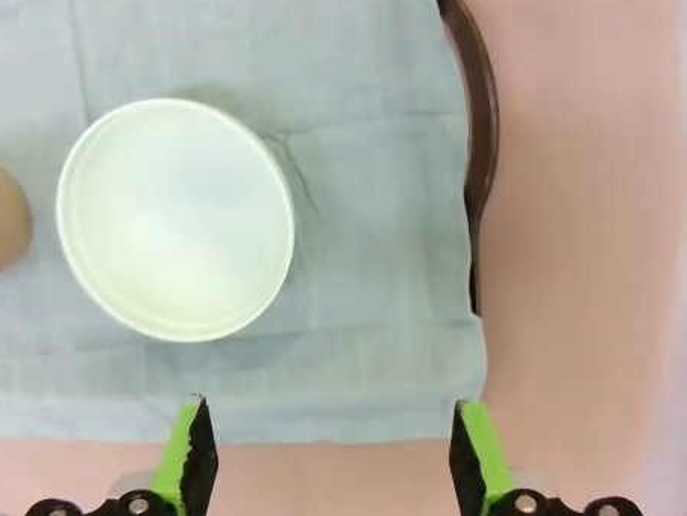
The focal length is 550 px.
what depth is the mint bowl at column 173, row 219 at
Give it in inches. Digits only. 10.9
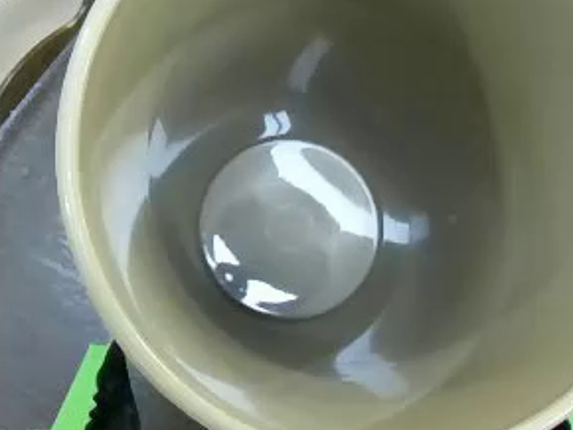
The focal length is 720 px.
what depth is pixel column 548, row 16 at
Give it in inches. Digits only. 4.4
